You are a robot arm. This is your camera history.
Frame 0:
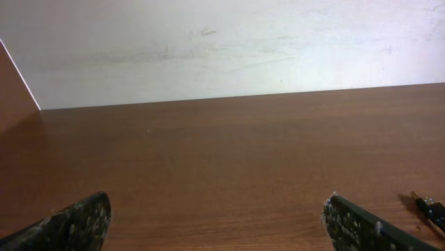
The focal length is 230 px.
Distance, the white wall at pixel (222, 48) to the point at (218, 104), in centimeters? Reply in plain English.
I'd say 14.0 cm.
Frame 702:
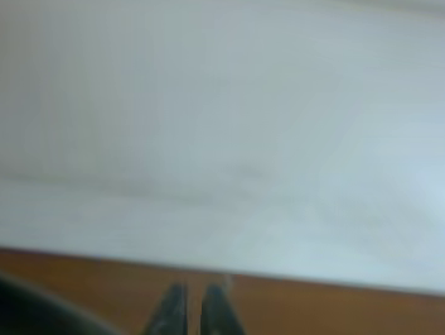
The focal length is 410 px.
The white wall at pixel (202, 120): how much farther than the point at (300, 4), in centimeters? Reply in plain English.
Around 7.0 cm deeper.
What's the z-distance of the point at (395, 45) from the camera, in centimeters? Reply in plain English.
Close to 36.1 cm.
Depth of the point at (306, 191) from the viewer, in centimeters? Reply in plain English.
Around 47.2 cm.
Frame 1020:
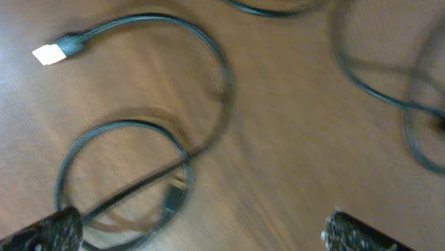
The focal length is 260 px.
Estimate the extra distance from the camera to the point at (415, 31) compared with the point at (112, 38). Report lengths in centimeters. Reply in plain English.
Something like 4.8 cm.
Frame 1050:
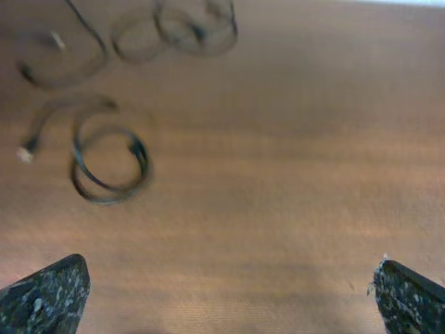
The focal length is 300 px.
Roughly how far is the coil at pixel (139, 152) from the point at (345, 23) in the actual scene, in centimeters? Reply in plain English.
About 53.7 cm, straight-line.
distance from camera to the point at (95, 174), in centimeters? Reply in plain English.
Maybe 44.1 cm.
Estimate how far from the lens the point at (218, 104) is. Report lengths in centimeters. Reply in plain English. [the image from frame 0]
The point at (218, 104) sits about 59.3 cm away.
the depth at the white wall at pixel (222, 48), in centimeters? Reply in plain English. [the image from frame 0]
Looks like 56.6 cm.
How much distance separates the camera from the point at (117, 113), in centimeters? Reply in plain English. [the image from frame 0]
59.1 cm.
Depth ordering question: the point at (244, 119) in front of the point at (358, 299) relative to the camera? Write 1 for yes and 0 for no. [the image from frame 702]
1
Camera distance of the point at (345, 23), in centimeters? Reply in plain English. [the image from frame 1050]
65.7 cm.
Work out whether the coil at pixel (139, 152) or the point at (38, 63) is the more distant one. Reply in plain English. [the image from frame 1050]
The point at (38, 63).
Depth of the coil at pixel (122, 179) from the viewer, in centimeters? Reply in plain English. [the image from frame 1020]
Close to 22.3 cm.
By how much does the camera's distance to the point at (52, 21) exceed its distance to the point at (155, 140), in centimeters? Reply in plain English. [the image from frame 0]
Approximately 7.3 cm.
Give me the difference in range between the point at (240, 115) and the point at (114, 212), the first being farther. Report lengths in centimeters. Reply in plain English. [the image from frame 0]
It's 22.2 cm farther away.
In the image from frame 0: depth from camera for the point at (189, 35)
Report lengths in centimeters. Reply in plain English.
55.2 cm, roughly.
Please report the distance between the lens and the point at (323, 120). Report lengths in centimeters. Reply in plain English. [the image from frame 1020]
Looks like 25.2 cm.
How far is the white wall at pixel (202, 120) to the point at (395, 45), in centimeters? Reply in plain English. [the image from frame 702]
It comes to 18.6 cm.
